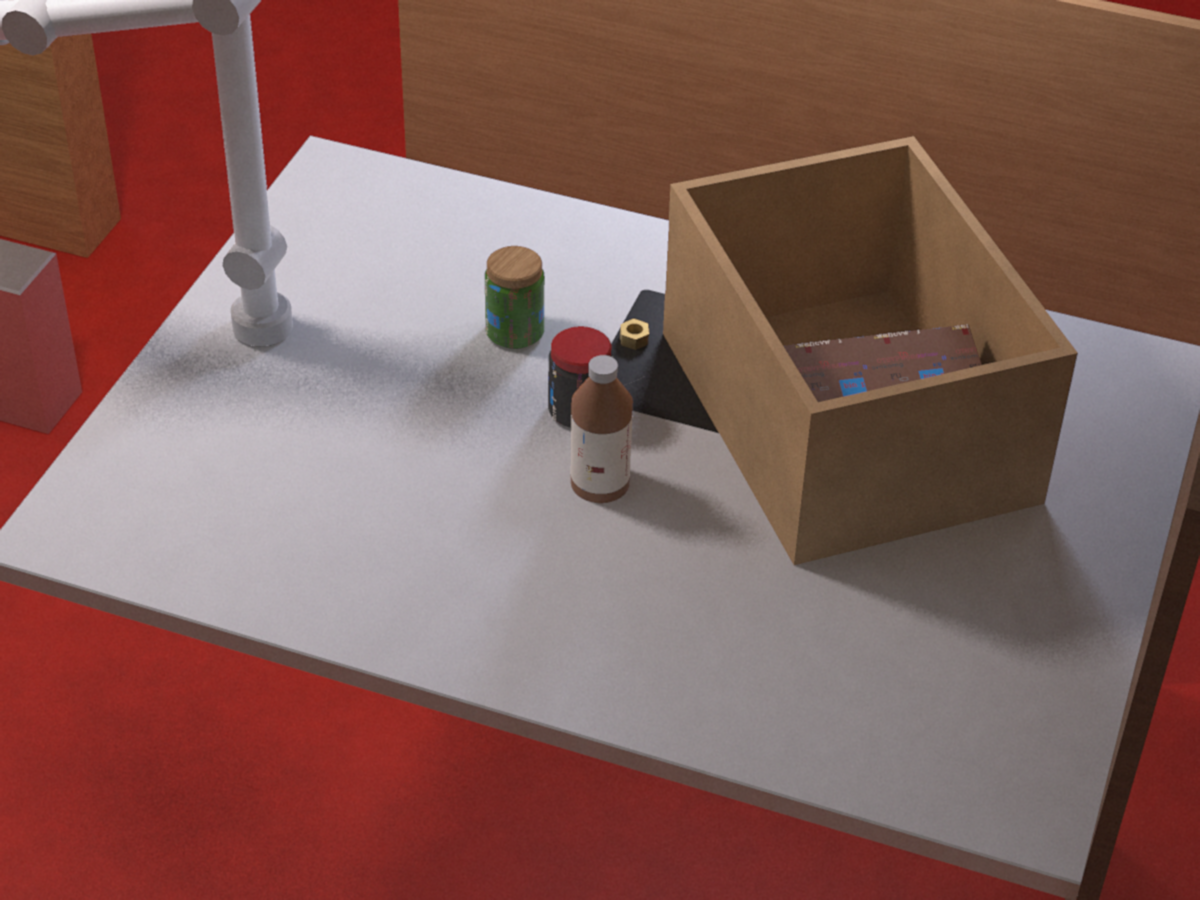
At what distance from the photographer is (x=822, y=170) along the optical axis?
2566 millimetres

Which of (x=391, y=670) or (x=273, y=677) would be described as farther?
(x=273, y=677)

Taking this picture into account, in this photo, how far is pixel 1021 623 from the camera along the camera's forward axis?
2347 mm

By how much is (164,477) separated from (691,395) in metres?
0.604

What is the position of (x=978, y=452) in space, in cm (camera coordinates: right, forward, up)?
(40.0, 237.8, -0.3)

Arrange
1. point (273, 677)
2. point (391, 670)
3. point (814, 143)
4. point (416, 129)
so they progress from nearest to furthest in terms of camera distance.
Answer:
point (391, 670), point (814, 143), point (416, 129), point (273, 677)

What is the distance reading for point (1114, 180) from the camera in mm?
2940

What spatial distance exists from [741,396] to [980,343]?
287 mm

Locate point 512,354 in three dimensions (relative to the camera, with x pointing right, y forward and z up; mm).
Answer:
(-103, 2641, 112)

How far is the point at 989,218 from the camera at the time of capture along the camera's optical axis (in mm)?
3048

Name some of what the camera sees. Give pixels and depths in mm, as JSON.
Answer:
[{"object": "jar", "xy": [514, 297], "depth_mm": 2586}, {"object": "nut", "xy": [634, 329], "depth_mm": 2665}]

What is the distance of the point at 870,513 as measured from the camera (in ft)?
7.827

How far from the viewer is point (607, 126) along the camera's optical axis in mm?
3171

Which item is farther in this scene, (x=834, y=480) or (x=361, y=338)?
(x=361, y=338)

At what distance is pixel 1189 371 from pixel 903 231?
0.374 metres

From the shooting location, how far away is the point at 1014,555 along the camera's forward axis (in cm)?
241.8

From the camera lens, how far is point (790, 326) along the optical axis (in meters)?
2.682

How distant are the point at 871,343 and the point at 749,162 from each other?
28.30 inches
